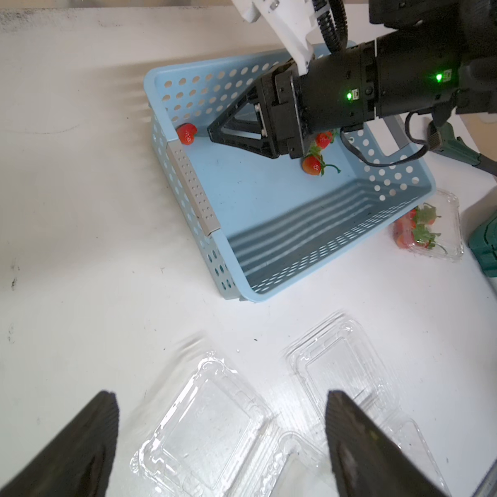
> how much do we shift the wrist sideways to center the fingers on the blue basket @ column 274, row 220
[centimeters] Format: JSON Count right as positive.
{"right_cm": 6.5}
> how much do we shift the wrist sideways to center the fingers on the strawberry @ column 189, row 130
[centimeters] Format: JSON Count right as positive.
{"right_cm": -3.9}
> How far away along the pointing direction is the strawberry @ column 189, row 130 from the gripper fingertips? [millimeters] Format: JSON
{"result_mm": 286}
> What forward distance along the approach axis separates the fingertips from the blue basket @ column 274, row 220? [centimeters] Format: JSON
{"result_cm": 25.8}
